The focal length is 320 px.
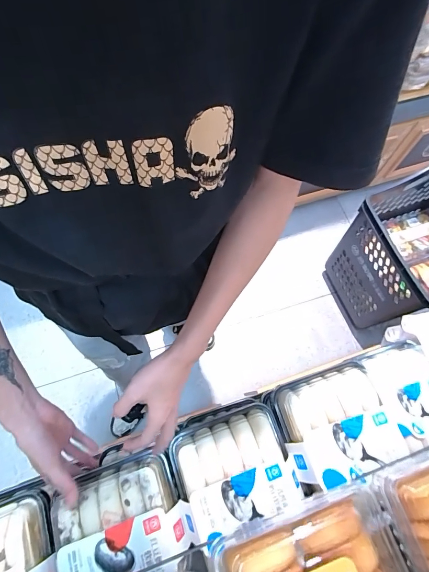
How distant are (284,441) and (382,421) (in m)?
0.137

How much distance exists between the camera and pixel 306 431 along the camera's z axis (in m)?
0.440

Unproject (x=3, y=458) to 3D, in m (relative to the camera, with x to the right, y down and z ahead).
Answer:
(-0.738, 0.602, 1.101)

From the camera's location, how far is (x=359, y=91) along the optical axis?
0.207m

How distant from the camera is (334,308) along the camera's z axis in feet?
4.307

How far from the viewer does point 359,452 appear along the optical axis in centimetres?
41.9

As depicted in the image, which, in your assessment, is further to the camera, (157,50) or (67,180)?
(67,180)

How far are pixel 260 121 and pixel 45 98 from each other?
140 millimetres

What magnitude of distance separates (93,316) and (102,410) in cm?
86.3

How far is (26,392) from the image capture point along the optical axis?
0.385 metres

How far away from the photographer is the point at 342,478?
403mm

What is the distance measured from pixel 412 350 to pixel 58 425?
1.942ft

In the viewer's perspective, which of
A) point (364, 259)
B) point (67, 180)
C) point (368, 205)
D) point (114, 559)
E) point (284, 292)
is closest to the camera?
point (67, 180)

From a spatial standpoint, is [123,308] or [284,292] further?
[284,292]

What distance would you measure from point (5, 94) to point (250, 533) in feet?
1.592

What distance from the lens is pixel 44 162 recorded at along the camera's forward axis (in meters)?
0.210

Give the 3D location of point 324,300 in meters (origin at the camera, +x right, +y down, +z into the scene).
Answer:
(0.462, 0.061, 1.330)

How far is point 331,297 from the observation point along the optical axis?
52.10 inches

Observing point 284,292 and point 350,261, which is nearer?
point 350,261

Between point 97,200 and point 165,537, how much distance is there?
0.396m

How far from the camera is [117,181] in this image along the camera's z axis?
23.1 centimetres

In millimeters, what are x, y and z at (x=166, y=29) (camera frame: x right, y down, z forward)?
(-24, -128, 158)

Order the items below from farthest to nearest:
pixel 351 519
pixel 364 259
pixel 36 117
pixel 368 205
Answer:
pixel 364 259 > pixel 368 205 > pixel 351 519 > pixel 36 117
